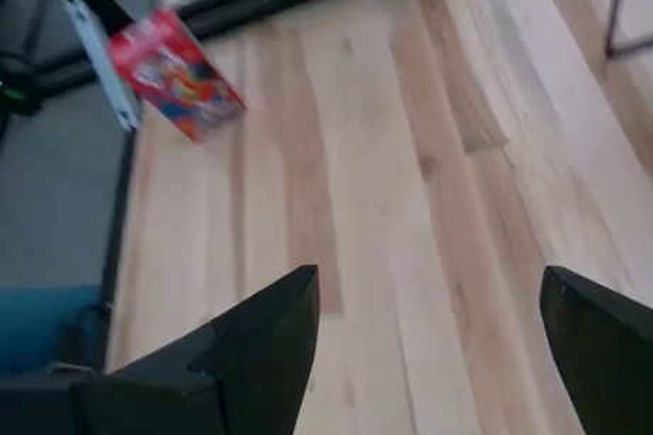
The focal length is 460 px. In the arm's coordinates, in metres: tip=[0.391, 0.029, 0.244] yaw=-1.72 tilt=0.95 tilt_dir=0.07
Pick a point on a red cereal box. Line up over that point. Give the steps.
Red cereal box: pixel (169, 72)
Where the gripper would land: (510, 423)
Gap right in the picture ≈ -0.274 m
Gap up in the picture ≈ 0.303 m
Picture right, in the arm's axes = (cos(yaw), sin(yaw)) = (cos(-1.72), sin(-1.72)) = (-0.149, -0.989)
Picture up, in the arm's axes = (-sin(yaw), cos(yaw)) = (0.989, -0.149)
Move = gap right · picture right + gap up · picture up = -0.274 · (-0.149, -0.989) + 0.303 · (0.989, -0.149) = (0.340, 0.226) m
Target = tip + move = (0.391, 0.029) + (0.340, 0.226) = (0.731, 0.255) m
Distance to move = √(0.340² + 0.226²) = 0.408 m
Lined up before moving (within 0.02 m)? 0.408 ≥ 0.02, so no
